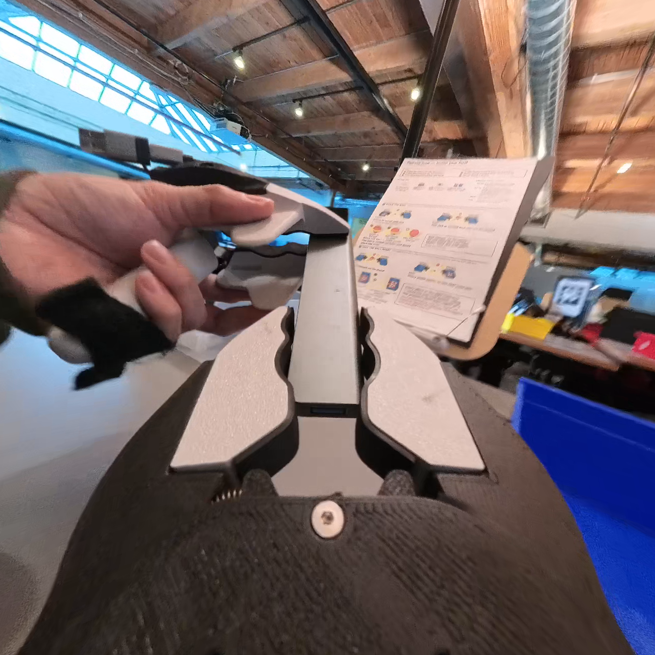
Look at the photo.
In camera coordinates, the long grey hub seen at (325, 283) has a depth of 5.6 inches.
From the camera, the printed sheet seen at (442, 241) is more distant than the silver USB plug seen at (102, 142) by 13.2 inches.
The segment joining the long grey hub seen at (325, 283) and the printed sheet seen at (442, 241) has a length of 18.7 inches.
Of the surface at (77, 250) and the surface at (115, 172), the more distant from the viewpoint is the surface at (115, 172).
